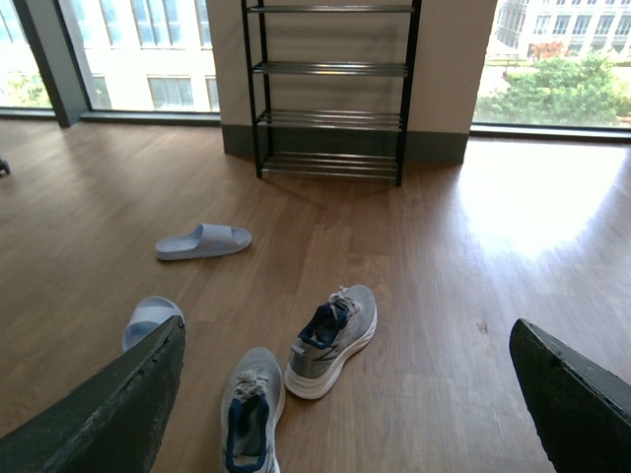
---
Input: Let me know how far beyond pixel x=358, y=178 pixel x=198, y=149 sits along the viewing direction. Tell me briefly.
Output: Around 0.23 metres deeper.
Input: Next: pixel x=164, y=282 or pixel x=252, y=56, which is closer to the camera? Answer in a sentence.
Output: Pixel x=164, y=282 is closer to the camera.
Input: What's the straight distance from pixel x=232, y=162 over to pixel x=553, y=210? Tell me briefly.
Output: Estimated: 1.10 metres.
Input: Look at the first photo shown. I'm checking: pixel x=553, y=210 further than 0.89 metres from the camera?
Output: yes
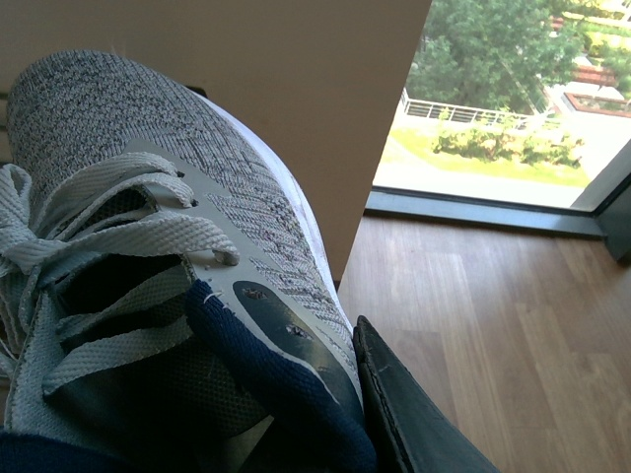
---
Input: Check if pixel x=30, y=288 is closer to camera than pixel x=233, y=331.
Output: no
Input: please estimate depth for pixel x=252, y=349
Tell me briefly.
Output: Approximately 0.06 metres.
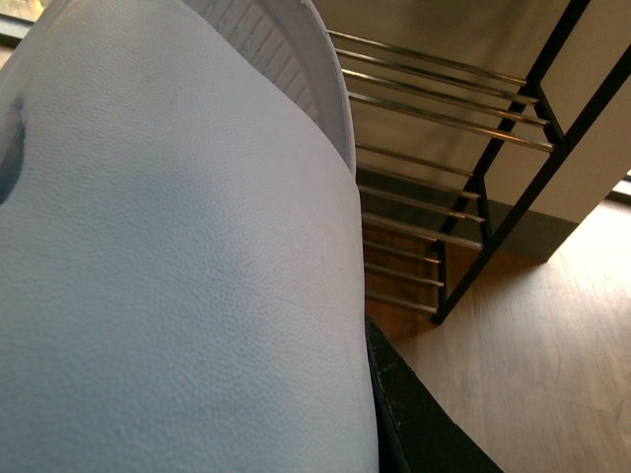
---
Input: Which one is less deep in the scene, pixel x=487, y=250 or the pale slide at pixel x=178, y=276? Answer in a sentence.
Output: The closer one is the pale slide at pixel x=178, y=276.
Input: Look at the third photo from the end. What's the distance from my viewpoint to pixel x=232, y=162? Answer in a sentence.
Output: It's roughly 1.48 metres from the lens.
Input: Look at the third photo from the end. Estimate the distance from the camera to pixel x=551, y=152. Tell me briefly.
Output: Roughly 1.61 metres from the viewpoint.
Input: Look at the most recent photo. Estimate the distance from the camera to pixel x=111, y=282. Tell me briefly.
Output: Somewhere near 0.06 metres.
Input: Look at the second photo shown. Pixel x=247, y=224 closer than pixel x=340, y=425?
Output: no
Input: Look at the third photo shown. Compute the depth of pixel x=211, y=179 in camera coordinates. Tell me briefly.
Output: 0.06 metres or so.
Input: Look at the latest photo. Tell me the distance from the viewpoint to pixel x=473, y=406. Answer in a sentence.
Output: It's about 0.60 metres away.
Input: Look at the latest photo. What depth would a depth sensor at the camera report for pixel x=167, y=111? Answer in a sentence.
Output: It's roughly 0.06 metres from the lens.
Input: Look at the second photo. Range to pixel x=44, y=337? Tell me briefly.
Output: 0.09 metres, roughly.
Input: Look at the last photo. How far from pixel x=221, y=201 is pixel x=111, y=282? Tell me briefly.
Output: roughly 0.02 metres
